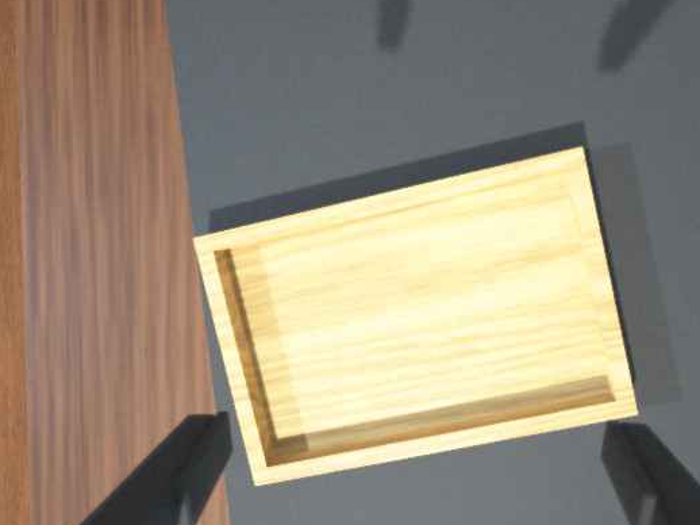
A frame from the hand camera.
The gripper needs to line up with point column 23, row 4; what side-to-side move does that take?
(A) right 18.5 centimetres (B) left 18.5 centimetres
(B)
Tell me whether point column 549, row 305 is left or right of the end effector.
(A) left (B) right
(B)
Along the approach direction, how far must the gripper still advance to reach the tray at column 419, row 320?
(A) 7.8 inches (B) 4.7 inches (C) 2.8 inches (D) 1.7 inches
(B)
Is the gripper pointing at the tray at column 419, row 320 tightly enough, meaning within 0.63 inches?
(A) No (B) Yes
(A)
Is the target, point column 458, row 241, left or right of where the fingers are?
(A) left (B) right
(B)
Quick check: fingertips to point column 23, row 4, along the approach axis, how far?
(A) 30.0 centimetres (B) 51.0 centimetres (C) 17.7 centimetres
(C)
